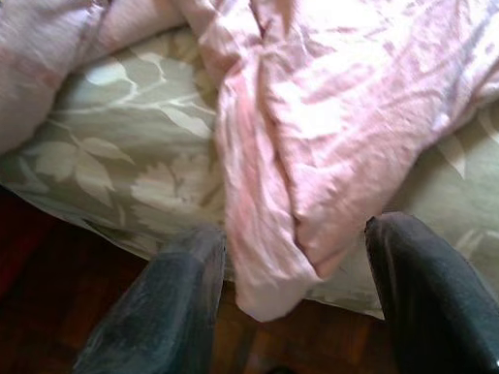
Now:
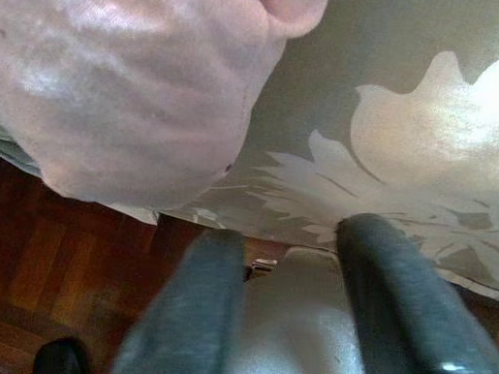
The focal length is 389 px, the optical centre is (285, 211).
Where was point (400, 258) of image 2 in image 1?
on the gripper
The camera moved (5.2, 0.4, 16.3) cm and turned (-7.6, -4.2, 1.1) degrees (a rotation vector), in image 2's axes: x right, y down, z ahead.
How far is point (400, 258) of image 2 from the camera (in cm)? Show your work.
In image 1: it moves with the camera, so can't triangulate
Depth by eye: about 7.2 cm
